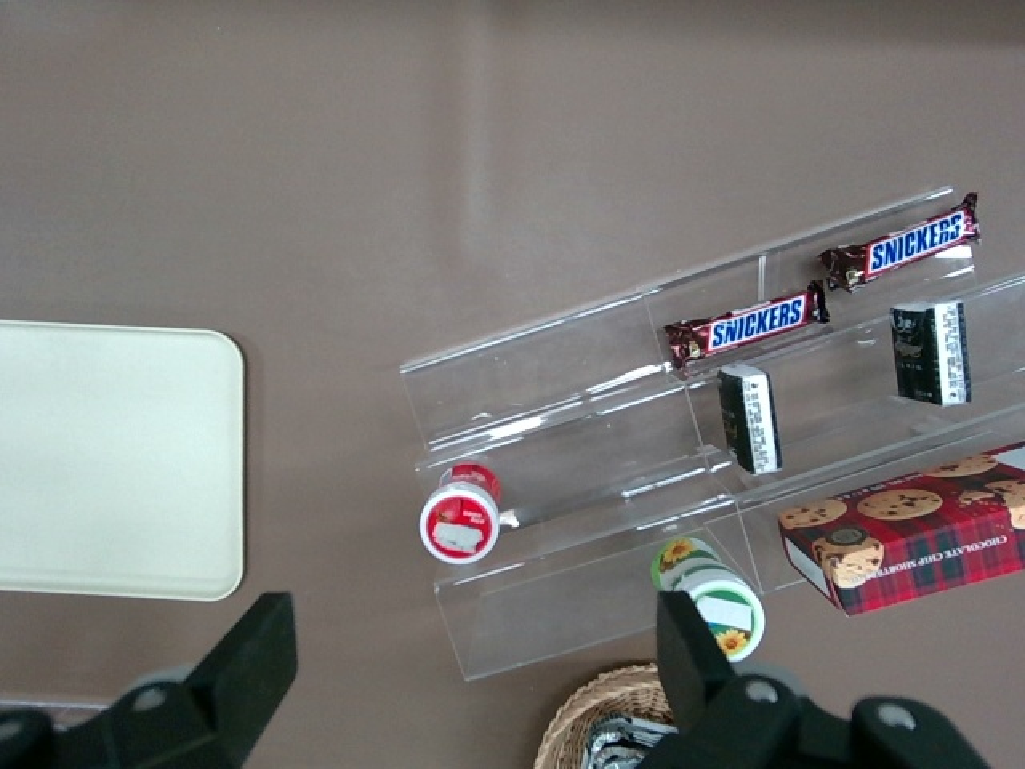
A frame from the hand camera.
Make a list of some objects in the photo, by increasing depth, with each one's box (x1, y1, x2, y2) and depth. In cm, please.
- white jar with green label: [652, 537, 766, 662], 34.3 cm
- chocolate candy bar: [890, 301, 971, 405], 42.6 cm
- white jar with red label: [420, 463, 501, 564], 43.0 cm
- small black box: [719, 364, 782, 474], 43.6 cm
- chocolate candy bar: [663, 280, 830, 368], 50.3 cm
- clear plastic display rack: [400, 187, 1025, 679], 58.7 cm
- wicker basket: [533, 663, 673, 769], 60.6 cm

